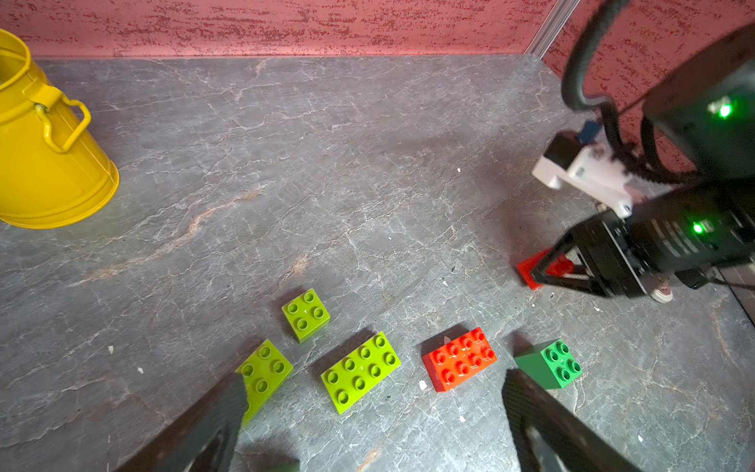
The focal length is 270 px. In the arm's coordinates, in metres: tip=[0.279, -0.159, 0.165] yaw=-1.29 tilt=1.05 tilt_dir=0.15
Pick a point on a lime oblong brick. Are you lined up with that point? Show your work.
Lime oblong brick: pixel (350, 379)
Where the gripper would land if lowered vertically: (336, 401)
Offset right in the image ≈ 0.010 m
Offset up in the image ≈ 0.015 m
Image right, in the arm's axes = (cos(yaw), sin(yaw)) = (cos(-1.29), sin(-1.29)) = (0.277, -0.961)
Image up, in the arm's axes = (-sin(yaw), cos(yaw)) = (0.961, 0.277)
Move = offset right × image right + offset up × image up = 0.010 × (0.277, -0.961) + 0.015 × (0.961, 0.277) = (0.017, -0.005) m
Target = tip + move = (0.279, -0.159) + (0.017, -0.005) = (0.296, -0.164) m
Distance to move = √(0.017² + (-0.005)²) = 0.018 m
Lined up (within 0.02 m)? 0.018 < 0.02, so yes
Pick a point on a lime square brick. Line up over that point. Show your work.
Lime square brick: pixel (305, 312)
Where the gripper would land if lowered vertically: (336, 401)
Offset right in the image ≈ -0.033 m
Offset up in the image ≈ 0.064 m
Image right, in the arm's axes = (cos(yaw), sin(yaw)) = (cos(-1.29), sin(-1.29)) = (0.277, -0.961)
Image up, in the arm's axes = (-sin(yaw), cos(yaw)) = (0.961, 0.277)
Move = offset right × image right + offset up × image up = -0.033 × (0.277, -0.961) + 0.064 × (0.961, 0.277) = (0.052, 0.049) m
Target = tip + move = (0.279, -0.159) + (0.052, 0.049) = (0.331, -0.110) m
Distance to move = √(0.052² + 0.049²) = 0.071 m
Lined up to begin with (within 0.02 m)? 0.071 ≥ 0.02, so no
